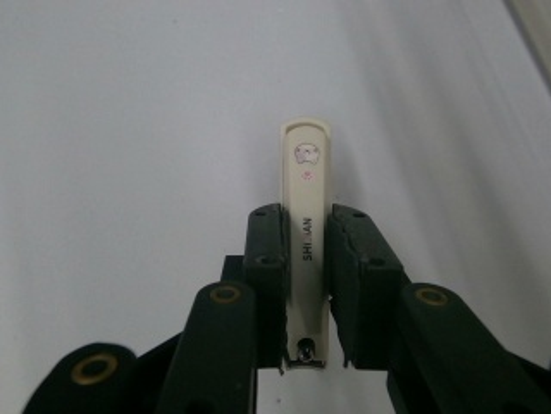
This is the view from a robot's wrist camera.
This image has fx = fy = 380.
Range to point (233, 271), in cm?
8.4 centimeters
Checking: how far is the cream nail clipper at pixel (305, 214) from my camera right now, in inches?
3.5 inches
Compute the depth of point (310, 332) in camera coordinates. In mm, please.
90 millimeters
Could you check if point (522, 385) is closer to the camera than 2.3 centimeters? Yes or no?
no
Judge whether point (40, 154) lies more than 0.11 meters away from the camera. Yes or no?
yes
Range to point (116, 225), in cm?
13.8 centimeters
